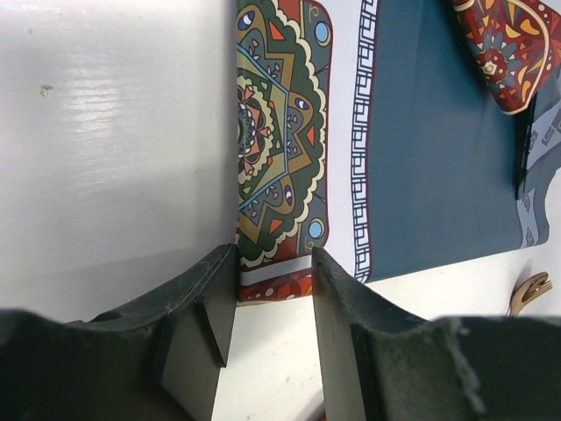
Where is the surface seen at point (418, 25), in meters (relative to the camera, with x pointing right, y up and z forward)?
(0.074, 0.103, 0.187)

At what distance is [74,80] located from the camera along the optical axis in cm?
10.3

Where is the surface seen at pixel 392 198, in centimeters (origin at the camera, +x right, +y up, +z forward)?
(6.3, 0.9, 20.1)

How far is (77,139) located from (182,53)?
0.046 meters

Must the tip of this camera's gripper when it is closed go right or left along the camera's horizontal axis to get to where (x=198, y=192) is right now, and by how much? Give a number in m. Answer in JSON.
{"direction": "left", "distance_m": 0.029}

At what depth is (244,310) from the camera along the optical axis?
0.163 meters

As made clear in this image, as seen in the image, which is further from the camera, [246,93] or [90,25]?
[246,93]

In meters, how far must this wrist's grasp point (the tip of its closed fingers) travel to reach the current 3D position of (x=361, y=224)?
0.060

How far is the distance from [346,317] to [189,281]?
0.048m

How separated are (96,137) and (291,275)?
0.303ft

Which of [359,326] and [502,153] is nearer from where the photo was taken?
[359,326]

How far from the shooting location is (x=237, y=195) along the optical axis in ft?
0.479

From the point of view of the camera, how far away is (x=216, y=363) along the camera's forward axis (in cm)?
10.7

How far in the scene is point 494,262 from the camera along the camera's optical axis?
1.102 ft

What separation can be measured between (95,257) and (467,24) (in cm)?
23.3

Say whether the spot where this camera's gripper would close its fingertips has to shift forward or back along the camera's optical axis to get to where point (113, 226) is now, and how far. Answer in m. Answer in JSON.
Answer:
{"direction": "back", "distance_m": 0.030}

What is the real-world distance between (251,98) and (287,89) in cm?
1.7

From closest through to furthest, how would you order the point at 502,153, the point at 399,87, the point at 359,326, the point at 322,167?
the point at 359,326 < the point at 322,167 < the point at 399,87 < the point at 502,153

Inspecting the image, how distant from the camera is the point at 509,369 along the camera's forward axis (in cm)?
3.1

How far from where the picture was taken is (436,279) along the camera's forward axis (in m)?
0.270

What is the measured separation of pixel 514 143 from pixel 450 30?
0.132 meters

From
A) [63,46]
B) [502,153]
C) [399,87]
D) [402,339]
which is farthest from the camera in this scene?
[502,153]

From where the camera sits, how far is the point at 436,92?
0.209m

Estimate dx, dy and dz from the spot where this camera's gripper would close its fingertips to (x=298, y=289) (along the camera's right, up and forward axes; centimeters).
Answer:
(1.1, -1.8, 0.5)

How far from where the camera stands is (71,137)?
0.348 ft

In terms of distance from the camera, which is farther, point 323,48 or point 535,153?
point 535,153

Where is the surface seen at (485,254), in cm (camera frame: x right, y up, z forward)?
(18.1, -3.7, 30.6)
